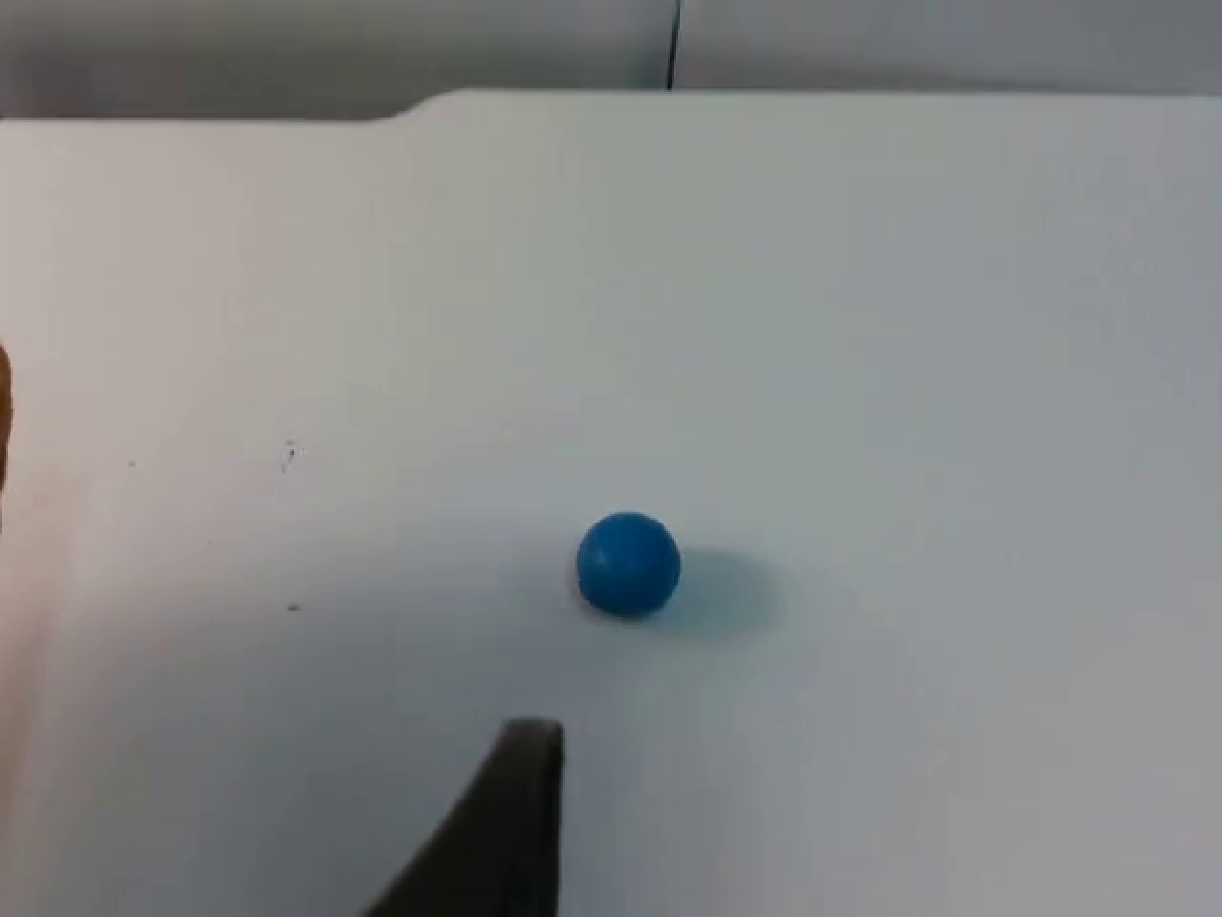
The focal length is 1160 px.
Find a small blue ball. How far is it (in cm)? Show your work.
Position in the image: (629, 562)
Endpoints: (628, 512), (628, 618)
Size in the image = 618 - 512 = 106 px
Real size: about 4.1 cm
Distance from the camera = focal length * real size / size in the image = 1160 * 4.1 / 106 = 44.9 cm
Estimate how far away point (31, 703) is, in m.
0.444
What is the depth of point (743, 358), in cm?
53.4
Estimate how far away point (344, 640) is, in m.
0.460
